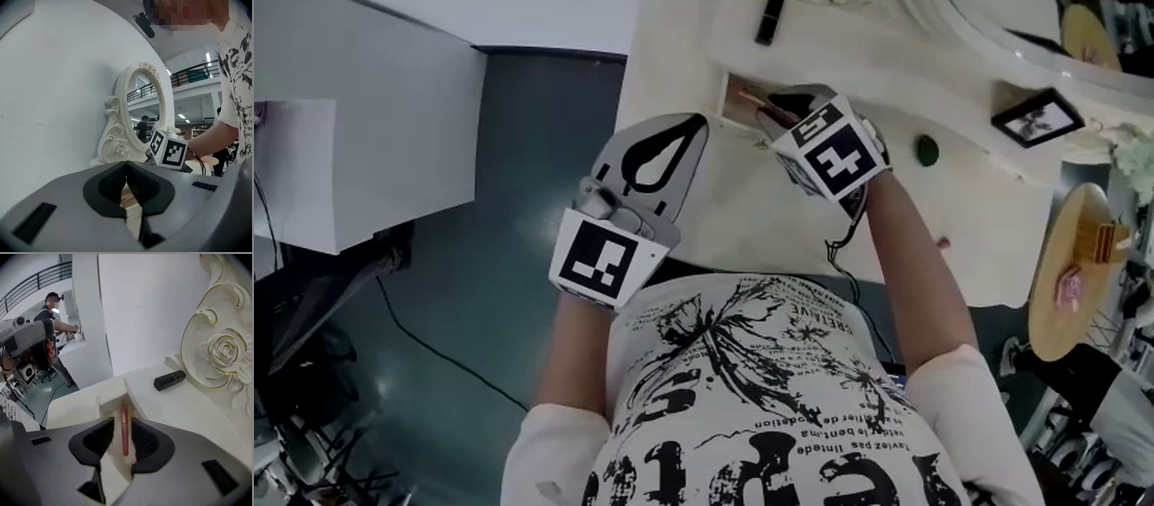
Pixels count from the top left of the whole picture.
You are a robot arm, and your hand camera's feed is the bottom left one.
### Does the camera see point (x=182, y=428) at a greater distance than the open cream vanity drawer near (x=108, y=404)?
no

### How far back from the lens is point (x=91, y=333)? Measure in mm. Just the number.
721

### Which is at less depth: point (x=83, y=377) or point (x=141, y=326)?
point (x=141, y=326)

### Compute the depth of point (x=191, y=384) in camera coordinates. Measure in mm. Just the number.
143

### What distance separates point (x=109, y=315) from the camera? Measure in mm. Just the number.
525

### Where along the depth axis is point (x=71, y=391), counting from the camera? Measure in mm. Just the number.
1322

### Between the open cream vanity drawer near (x=108, y=404) and point (x=141, y=326), how far is it? Measure in mm. Just the number.
335

